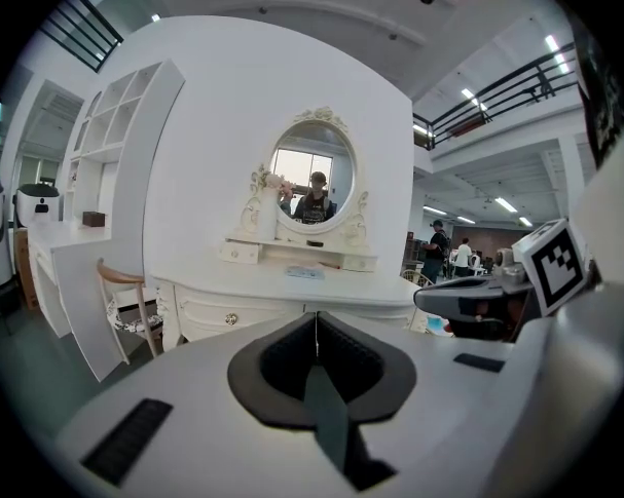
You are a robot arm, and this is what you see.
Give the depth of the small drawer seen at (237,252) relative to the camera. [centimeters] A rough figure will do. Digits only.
56
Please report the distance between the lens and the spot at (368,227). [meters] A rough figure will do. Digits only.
0.81
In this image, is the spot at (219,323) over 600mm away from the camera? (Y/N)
N
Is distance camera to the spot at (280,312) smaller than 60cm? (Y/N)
Y
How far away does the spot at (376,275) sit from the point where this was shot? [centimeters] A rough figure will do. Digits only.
69
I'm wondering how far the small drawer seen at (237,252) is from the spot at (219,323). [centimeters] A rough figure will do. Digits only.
27
